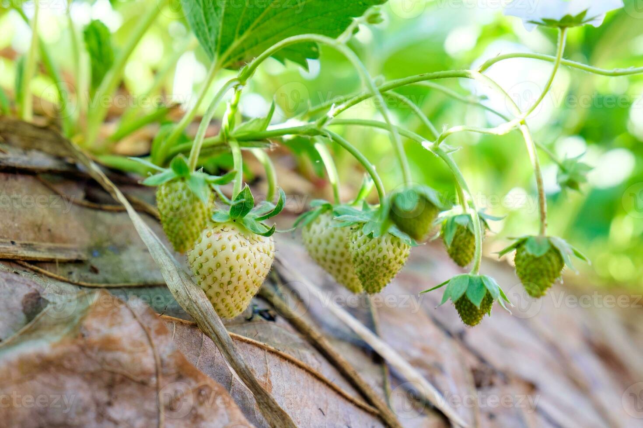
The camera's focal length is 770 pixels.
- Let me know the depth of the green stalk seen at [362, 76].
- 0.211 metres
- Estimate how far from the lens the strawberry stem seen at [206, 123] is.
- 0.222 metres
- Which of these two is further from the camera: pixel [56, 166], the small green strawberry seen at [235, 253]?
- pixel [56, 166]
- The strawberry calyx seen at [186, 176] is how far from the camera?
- 0.207 metres
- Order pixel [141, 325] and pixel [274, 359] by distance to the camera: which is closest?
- pixel [141, 325]
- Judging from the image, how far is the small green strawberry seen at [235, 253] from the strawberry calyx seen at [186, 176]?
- 0.026 metres
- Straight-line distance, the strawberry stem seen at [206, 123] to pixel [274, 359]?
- 0.070 metres
